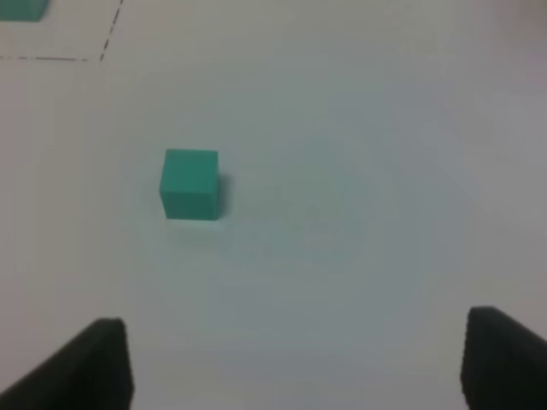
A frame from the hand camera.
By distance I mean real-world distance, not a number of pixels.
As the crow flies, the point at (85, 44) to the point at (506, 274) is 43 cm.
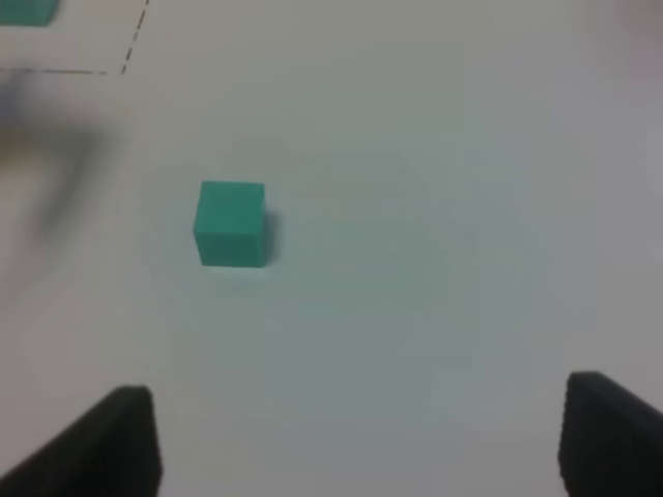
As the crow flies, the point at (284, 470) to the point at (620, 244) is 27 cm.
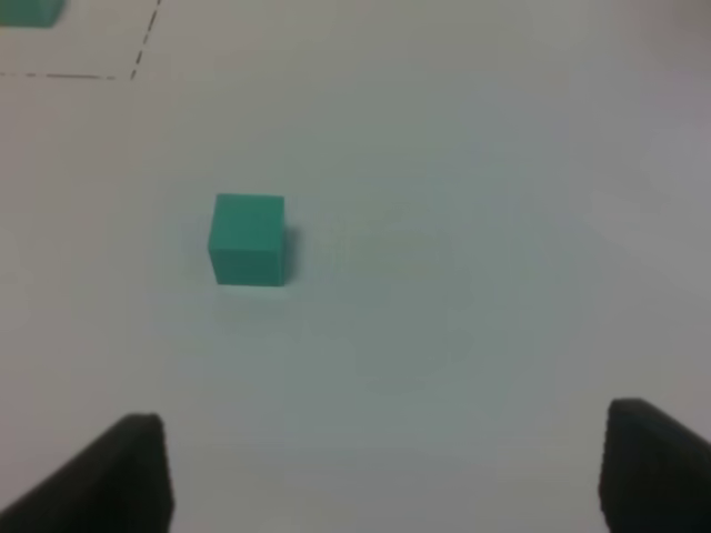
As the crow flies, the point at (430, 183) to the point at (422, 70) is 12 cm.
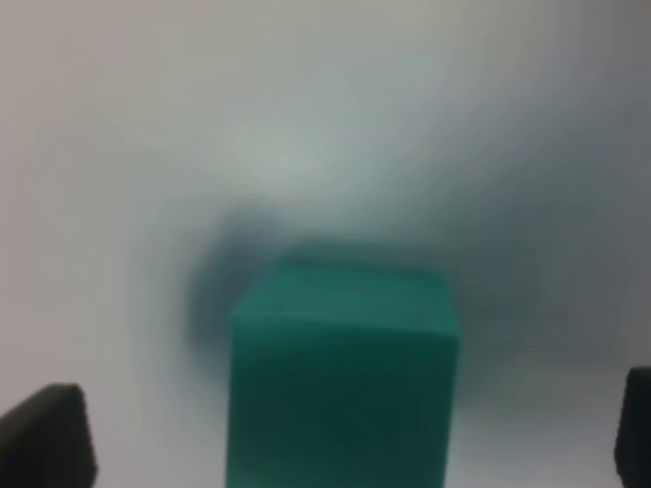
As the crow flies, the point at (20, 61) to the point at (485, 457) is 13 cm.
